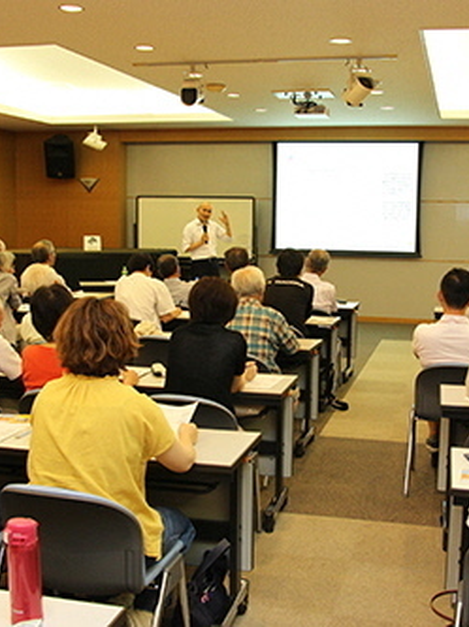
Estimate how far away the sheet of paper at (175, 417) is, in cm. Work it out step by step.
Opposite edges: (157, 405), (197, 405)
Physical span ≈ 15.8 cm
Span in the image = 197 − 157 = 40 px
Focal length ≈ 760 px
Distance from the camera = focal length × physical span / span in the image = 760 × 15.8 / 40 = 300.2 cm
